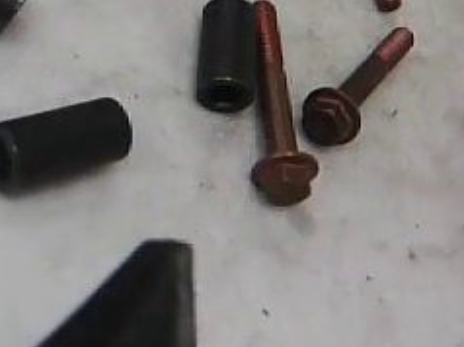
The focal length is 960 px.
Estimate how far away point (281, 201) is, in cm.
28.6
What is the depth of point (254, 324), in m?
0.264
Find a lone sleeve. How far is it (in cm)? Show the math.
Location: (57, 145)
Edge pixels: (48, 111), (64, 180)
Apparent size = sqrt((64 - 48)**2 + (180 - 111)**2) = 71 px
Real size ~ 1.8 cm
Depth = focal length * real size / apparent size = 960 * 1.8 / 71 = 24.3 cm
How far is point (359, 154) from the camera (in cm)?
32.3
